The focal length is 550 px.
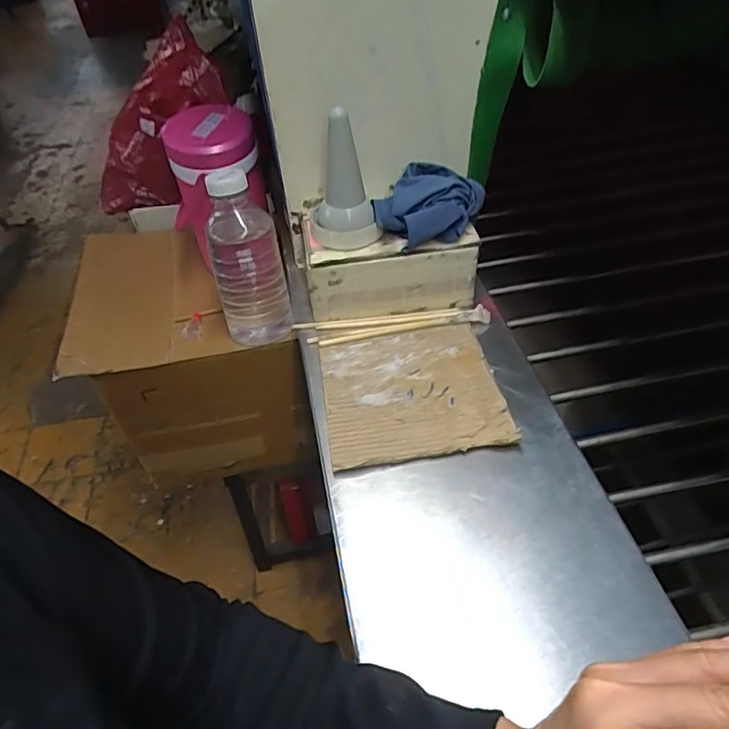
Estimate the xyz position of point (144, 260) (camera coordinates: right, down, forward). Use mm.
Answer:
(-387, -183, 967)

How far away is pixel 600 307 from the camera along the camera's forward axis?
28.08 inches

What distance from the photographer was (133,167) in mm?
947

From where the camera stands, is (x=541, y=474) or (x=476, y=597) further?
(x=541, y=474)

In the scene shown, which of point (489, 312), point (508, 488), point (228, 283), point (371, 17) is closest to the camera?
point (508, 488)

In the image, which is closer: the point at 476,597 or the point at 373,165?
the point at 476,597

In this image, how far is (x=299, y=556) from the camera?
4.159 ft

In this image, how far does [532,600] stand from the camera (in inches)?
16.39

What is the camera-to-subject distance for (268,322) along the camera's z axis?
746 mm

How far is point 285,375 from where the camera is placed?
0.804 meters

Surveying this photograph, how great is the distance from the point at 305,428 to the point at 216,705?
1.985 feet

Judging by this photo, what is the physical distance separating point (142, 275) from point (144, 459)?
1.051ft

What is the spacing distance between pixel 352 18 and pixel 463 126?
0.648ft

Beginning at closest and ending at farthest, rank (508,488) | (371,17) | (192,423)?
1. (508,488)
2. (371,17)
3. (192,423)

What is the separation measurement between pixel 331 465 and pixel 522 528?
0.567 feet

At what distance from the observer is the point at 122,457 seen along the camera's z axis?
1.504 m

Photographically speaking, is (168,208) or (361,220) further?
(168,208)

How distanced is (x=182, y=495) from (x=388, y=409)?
1.075 meters

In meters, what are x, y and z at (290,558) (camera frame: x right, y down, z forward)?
(-0.171, 0.446, 1.263)

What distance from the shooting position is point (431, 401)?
550mm

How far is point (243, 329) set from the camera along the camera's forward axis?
74.8cm

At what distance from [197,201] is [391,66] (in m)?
0.318

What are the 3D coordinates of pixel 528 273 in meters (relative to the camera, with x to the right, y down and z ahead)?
(0.231, -0.128, 0.773)
